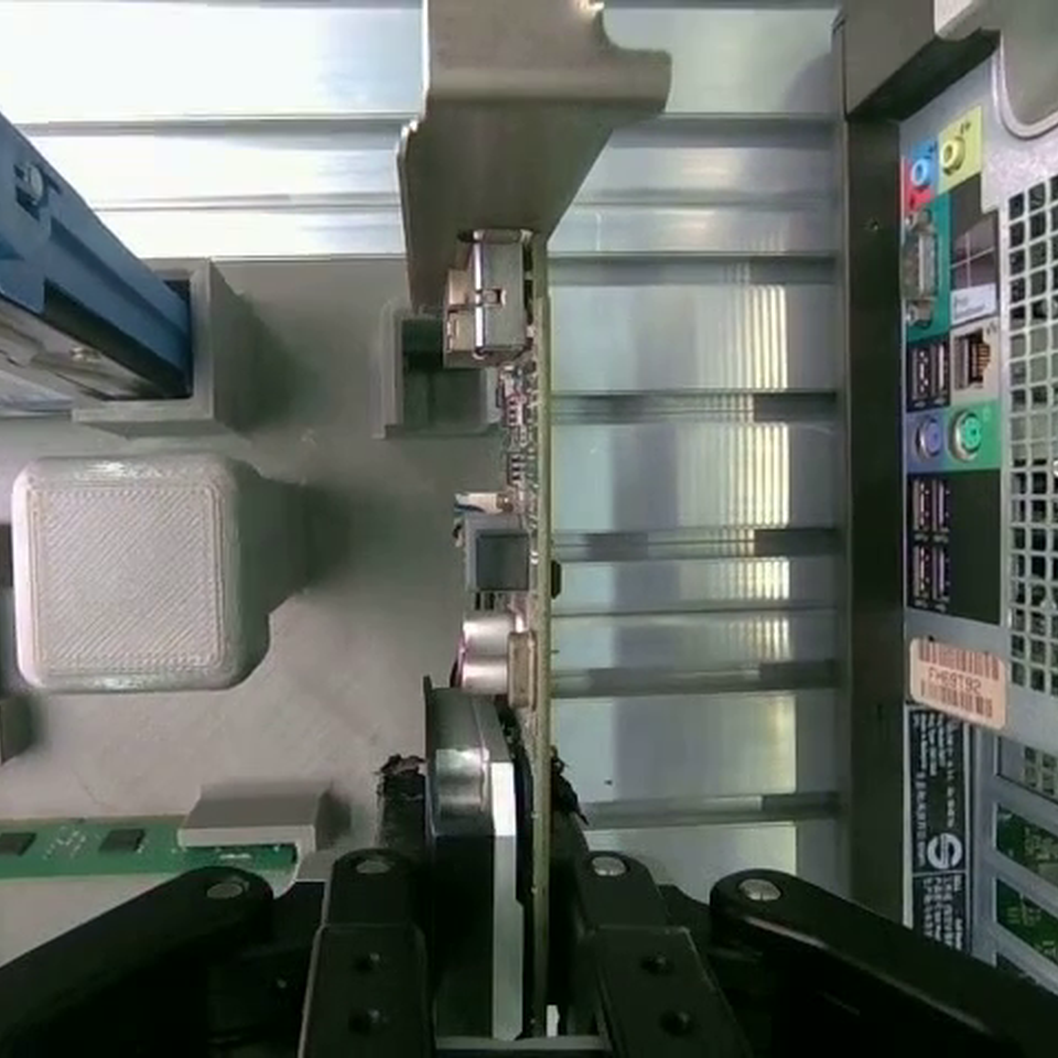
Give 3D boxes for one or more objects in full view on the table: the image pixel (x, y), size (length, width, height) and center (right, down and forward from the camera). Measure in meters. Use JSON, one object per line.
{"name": "gray plastic block", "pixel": [223, 327], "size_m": [0.047, 0.028, 0.041], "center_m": [-0.082, -0.036, 0.213]}
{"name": "gray plastic block", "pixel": [303, 816], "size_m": [0.039, 0.011, 0.025], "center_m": [-0.071, 0.077, 0.225]}

